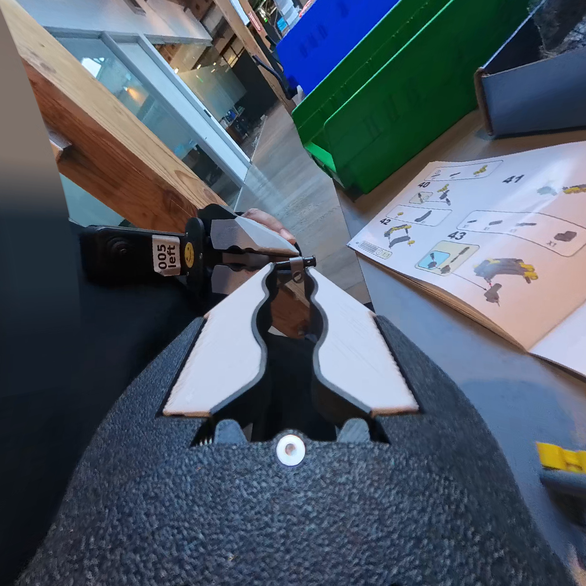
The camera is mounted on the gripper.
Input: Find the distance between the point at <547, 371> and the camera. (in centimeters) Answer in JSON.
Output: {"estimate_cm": 12.4}
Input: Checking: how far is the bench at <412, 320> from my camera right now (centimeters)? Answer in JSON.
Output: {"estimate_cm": 18.5}
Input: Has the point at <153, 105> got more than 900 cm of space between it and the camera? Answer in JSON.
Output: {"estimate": false}
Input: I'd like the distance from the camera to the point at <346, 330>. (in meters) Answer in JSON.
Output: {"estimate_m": 0.090}
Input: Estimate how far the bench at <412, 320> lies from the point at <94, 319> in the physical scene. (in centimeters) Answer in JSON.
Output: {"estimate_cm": 23.3}
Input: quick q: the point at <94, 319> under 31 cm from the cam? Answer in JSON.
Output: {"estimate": true}
